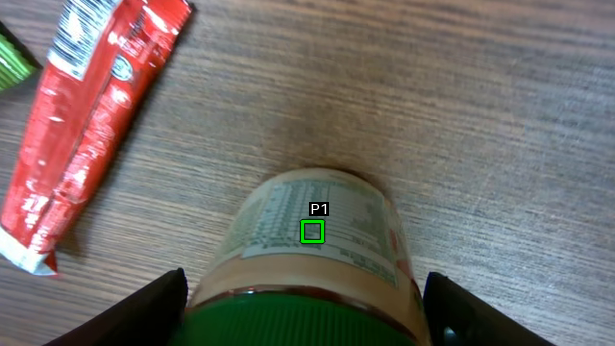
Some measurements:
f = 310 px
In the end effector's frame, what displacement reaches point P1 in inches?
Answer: right 0.1 / up 1.0 / back 0.2
